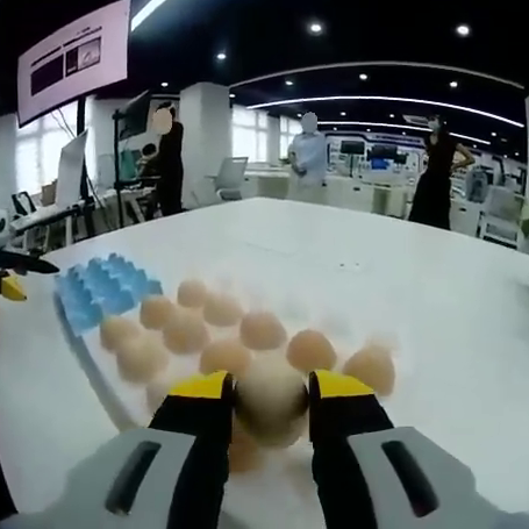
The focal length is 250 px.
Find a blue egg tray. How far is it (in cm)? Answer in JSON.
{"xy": [109, 285], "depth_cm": 30.5}
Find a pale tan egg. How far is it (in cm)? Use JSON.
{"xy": [262, 330], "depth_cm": 21.5}
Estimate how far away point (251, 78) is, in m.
3.734
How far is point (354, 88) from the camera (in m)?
3.826
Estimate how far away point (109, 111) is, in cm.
311.5
